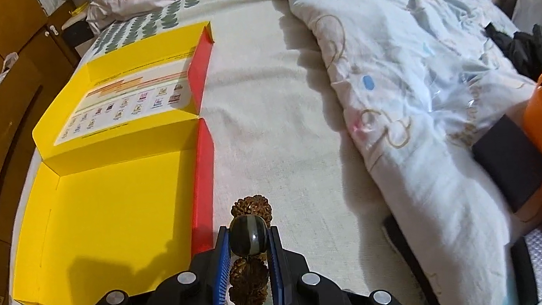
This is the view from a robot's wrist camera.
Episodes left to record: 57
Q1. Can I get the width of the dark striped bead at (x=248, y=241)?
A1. Something like 1.8 centimeters.

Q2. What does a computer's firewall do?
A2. Filters network traffic

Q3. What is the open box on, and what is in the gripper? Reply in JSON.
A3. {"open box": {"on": "bed"}, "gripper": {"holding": "beaded item"}}

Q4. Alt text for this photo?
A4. A gripper holds a dark striped bead between rough brown ones, beside an open box on a bed.

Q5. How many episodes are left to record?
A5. There are 57 episodes left to record.

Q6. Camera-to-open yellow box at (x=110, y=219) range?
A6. The camera is 28.3 centimeters from the open yellow box at (x=110, y=219).

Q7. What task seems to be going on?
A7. The gripper seems to be moving a beaded item near the open box, perhaps to pack it.

